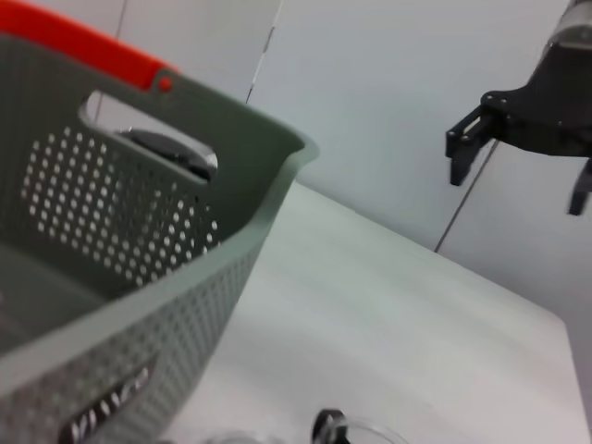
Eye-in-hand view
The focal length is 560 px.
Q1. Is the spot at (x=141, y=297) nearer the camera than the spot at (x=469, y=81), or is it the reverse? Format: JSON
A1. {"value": "spot at (x=141, y=297)"}

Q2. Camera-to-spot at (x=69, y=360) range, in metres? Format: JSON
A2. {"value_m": 0.158}

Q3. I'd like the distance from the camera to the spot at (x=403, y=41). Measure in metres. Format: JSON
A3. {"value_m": 0.828}

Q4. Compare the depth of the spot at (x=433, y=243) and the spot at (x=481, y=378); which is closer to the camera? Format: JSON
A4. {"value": "spot at (x=481, y=378)"}

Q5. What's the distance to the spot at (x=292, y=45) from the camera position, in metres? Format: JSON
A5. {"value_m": 0.881}

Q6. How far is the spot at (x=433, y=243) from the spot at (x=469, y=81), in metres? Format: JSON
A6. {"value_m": 0.252}

